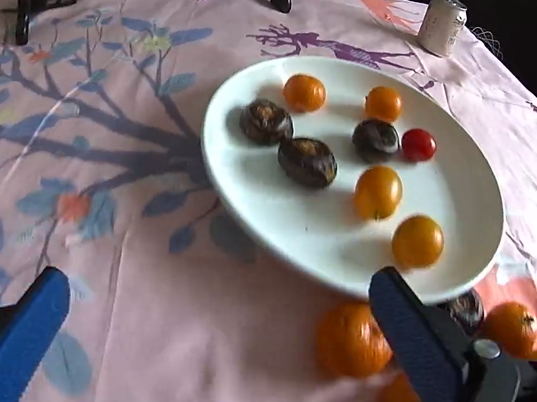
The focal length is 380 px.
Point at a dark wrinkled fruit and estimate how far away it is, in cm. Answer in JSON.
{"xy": [307, 162], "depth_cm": 25.6}
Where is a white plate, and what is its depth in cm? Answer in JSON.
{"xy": [307, 228], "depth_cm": 24.4}
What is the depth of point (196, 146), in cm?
29.7
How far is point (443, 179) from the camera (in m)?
0.292
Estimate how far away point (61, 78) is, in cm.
35.4
